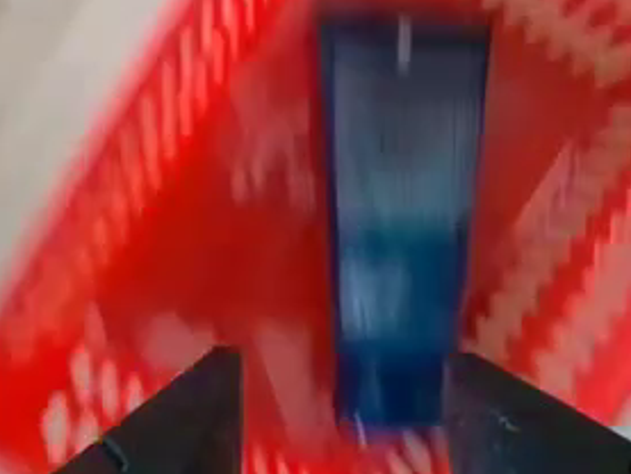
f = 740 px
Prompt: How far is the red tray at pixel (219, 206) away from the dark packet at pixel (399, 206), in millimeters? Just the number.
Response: 45

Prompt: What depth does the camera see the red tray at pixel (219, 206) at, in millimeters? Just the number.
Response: 177

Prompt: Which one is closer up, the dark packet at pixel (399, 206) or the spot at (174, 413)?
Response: spot at (174, 413)

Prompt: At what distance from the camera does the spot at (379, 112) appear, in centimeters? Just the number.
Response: 15.6

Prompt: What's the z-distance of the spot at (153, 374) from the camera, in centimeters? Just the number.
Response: 17.7

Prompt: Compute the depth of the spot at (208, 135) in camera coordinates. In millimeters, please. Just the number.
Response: 171

